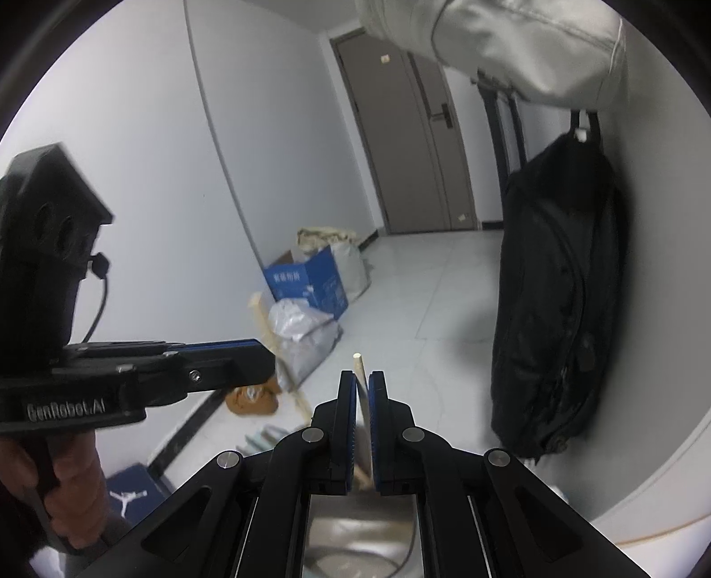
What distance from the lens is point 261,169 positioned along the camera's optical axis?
4.478 ft

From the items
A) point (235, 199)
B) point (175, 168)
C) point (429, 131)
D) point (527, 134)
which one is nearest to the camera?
point (527, 134)

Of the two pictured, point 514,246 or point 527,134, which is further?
point 527,134

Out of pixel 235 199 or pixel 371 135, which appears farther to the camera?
pixel 371 135

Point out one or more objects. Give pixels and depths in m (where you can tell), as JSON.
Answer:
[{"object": "blue box", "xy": [310, 284], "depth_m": 1.280}, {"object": "door", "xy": [413, 145], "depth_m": 2.042}, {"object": "thin wooden chopstick", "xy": [358, 366]}, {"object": "black bag", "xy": [561, 311], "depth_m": 0.197}, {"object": "grey bag", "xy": [511, 47]}]

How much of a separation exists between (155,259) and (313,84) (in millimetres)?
1761

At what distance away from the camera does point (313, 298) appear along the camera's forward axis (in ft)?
4.304

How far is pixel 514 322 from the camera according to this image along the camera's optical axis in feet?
0.897

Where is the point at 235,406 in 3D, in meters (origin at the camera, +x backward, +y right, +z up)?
(-0.984, -0.495, -0.471)

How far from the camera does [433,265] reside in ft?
5.776

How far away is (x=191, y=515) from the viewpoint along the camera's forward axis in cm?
4.2

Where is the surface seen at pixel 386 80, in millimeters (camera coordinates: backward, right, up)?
(-1810, 240, 1740)

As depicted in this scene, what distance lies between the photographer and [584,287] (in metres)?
0.179

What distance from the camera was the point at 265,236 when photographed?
1.401m

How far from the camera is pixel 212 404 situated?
3.436ft

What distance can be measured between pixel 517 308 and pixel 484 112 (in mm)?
2085

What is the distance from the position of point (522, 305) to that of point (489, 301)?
1.099 m

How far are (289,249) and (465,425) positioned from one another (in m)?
1.281
